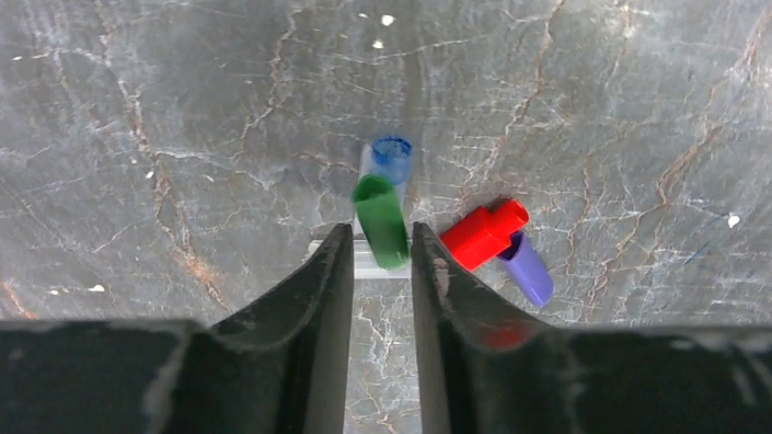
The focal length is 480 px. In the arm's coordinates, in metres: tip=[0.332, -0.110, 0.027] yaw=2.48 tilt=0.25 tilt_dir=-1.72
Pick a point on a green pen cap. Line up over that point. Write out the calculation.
Green pen cap: pixel (381, 220)
Going straight down, the gripper lands at: (382, 231)
Error right in the image: about 0.002 m
Error up in the image: about 0.017 m
Image right, in the arm's axes = (cos(yaw), sin(yaw)) = (cos(2.48), sin(2.48)) = (-0.789, 0.614)
Image up, in the arm's axes = (-sin(yaw), cos(yaw)) = (-0.614, -0.789)
Move = error right * image right + error up * image up = 0.002 * (-0.789, 0.614) + 0.017 * (-0.614, -0.789) = (-0.012, -0.012) m
Target = tip + move = (0.332, -0.110) + (-0.012, -0.012) = (0.320, -0.122) m
Length of the move = sqrt((-0.012)^2 + (-0.012)^2) = 0.017 m
Lined up before moving (within 0.02 m)? 0.017 < 0.02, so yes
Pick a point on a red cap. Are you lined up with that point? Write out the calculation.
Red cap: pixel (482, 232)
Going straight down, the gripper lands at: (382, 231)
Error right in the image: about 0.033 m
Error up in the image: about -0.006 m
Image right, in the arm's axes = (cos(yaw), sin(yaw)) = (cos(2.48), sin(2.48)) = (-0.789, 0.614)
Image up, in the arm's axes = (-sin(yaw), cos(yaw)) = (-0.614, -0.789)
Move = error right * image right + error up * image up = 0.033 * (-0.789, 0.614) + (-0.006) * (-0.614, -0.789) = (-0.022, 0.025) m
Target = tip + move = (0.332, -0.110) + (-0.022, 0.025) = (0.310, -0.085) m
Length of the move = sqrt((-0.022)^2 + 0.025^2) = 0.033 m
Lined up (within 0.02 m)? 0.033 >= 0.02, so no
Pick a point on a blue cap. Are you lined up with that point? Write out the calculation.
Blue cap: pixel (390, 152)
Going straight down, the gripper lands at: (382, 231)
Error right in the image: about 0.002 m
Error up in the image: about 0.024 m
Image right, in the arm's axes = (cos(yaw), sin(yaw)) = (cos(2.48), sin(2.48)) = (-0.789, 0.614)
Image up, in the arm's axes = (-sin(yaw), cos(yaw)) = (-0.614, -0.789)
Move = error right * image right + error up * image up = 0.002 * (-0.789, 0.614) + 0.024 * (-0.614, -0.789) = (-0.016, -0.018) m
Target = tip + move = (0.332, -0.110) + (-0.016, -0.018) = (0.316, -0.128) m
Length of the move = sqrt((-0.016)^2 + (-0.018)^2) = 0.024 m
Lined up (within 0.02 m)? 0.024 >= 0.02, so no
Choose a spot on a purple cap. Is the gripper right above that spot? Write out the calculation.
Purple cap: pixel (526, 271)
Going straight down, the gripper lands at: (382, 231)
Error right in the image: about 0.050 m
Error up in the image: about -0.023 m
Image right, in the arm's axes = (cos(yaw), sin(yaw)) = (cos(2.48), sin(2.48)) = (-0.789, 0.614)
Image up, in the arm's axes = (-sin(yaw), cos(yaw)) = (-0.614, -0.789)
Move = error right * image right + error up * image up = 0.050 * (-0.789, 0.614) + (-0.023) * (-0.614, -0.789) = (-0.025, 0.049) m
Target = tip + move = (0.332, -0.110) + (-0.025, 0.049) = (0.307, -0.061) m
Length of the move = sqrt((-0.025)^2 + 0.049^2) = 0.055 m
Lined up (within 0.02 m)? 0.055 >= 0.02, so no
